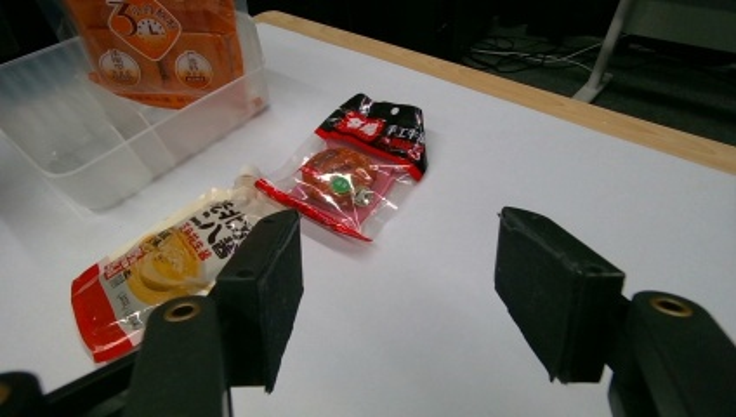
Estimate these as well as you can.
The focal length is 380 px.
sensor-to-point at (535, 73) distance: 1773 mm
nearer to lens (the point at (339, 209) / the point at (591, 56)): the point at (339, 209)
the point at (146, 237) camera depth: 299 mm
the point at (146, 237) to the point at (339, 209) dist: 155 mm
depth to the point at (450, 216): 301 mm
